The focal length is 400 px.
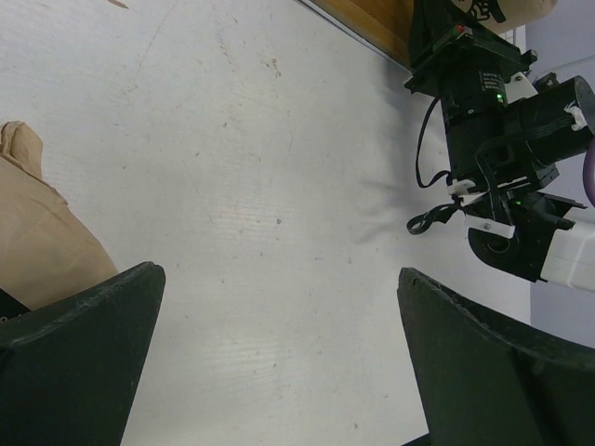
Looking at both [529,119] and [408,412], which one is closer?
[529,119]

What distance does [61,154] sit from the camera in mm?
225

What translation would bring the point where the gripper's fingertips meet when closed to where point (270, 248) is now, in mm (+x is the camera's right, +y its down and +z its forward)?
(-15, 2, 172)

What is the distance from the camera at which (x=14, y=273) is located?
127mm

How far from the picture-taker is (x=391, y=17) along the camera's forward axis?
0.433m

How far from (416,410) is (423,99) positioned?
0.363 metres

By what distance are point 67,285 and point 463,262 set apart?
500 mm

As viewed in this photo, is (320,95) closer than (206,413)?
No

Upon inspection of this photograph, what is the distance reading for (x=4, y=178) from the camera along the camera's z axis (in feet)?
0.422

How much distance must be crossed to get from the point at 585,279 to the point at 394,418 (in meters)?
0.229

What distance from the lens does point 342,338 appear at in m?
0.373

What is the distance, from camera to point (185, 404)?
26.6 centimetres

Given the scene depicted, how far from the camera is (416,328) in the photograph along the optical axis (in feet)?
0.415

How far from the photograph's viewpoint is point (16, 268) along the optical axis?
0.128 meters

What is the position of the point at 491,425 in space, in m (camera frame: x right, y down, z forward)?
(0.039, 0.040, 0.079)

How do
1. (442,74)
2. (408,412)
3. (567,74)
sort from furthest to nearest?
(567,74)
(408,412)
(442,74)

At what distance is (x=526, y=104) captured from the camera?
31.8cm

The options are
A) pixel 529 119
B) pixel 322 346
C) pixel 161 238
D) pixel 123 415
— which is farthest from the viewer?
pixel 322 346

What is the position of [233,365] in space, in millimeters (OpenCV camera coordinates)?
(-47, 105, 292)

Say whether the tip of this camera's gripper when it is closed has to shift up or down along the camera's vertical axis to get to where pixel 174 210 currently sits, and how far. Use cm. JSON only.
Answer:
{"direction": "up", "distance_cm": 2.7}

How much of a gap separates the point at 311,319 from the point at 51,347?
0.917 ft

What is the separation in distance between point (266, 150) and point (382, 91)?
0.182 m

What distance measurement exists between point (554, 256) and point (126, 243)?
320 millimetres

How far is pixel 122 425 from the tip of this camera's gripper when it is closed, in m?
0.069

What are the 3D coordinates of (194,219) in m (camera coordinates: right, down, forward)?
(-0.071, -0.002, 0.278)

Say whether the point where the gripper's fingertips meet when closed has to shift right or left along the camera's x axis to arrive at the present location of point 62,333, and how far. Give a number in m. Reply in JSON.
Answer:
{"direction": "left", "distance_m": 0.044}

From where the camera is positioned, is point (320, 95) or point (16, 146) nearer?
point (16, 146)
